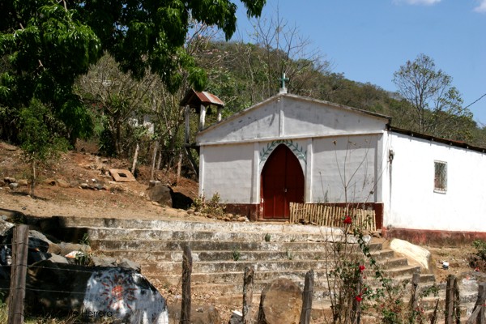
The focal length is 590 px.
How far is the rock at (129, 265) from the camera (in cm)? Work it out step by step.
Edges: (118, 263), (141, 269)
Physical span ≈ 37.5 cm
Apparent span = √((141 - 118)² + (269 - 263)²) = 24 px
Distance = focal length × physical span / apparent span = 590 × 37.5 / 24 = 921.9 cm
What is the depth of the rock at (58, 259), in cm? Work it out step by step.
Edges: (49, 258), (68, 263)
Physical span ≈ 29.0 cm
Apparent span = √((68 - 49)² + (263 - 258)²) = 20 px
Distance = focal length × physical span / apparent span = 590 × 29.0 / 20 = 855.5 cm
